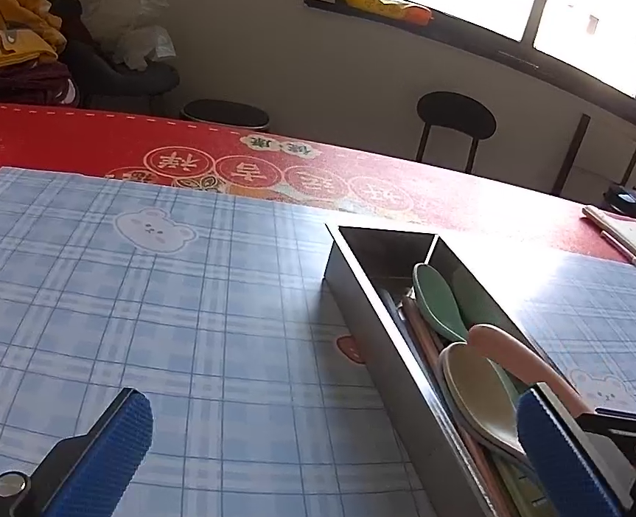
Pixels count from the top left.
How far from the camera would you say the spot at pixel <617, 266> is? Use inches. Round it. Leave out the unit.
20
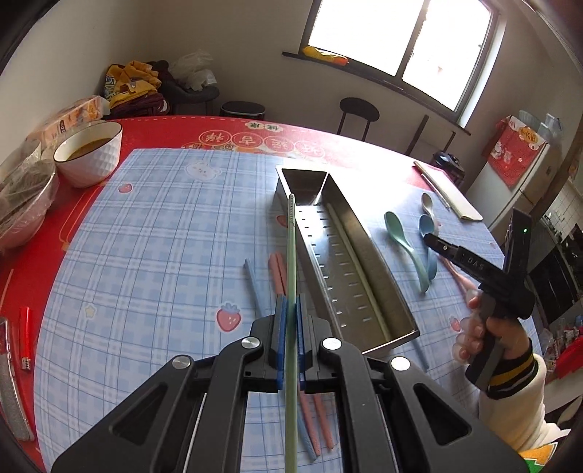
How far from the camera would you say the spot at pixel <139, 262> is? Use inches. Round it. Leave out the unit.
9
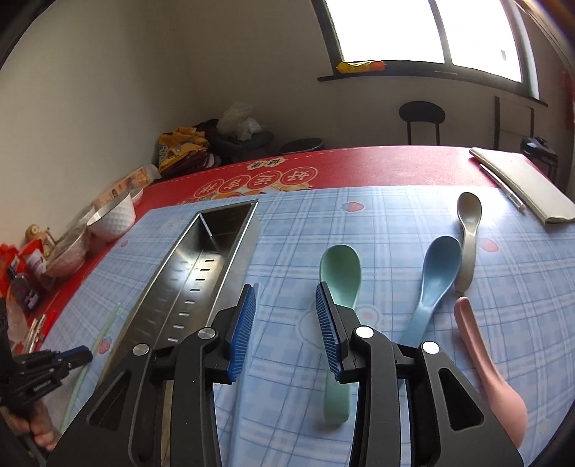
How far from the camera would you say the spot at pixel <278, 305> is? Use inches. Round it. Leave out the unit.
8
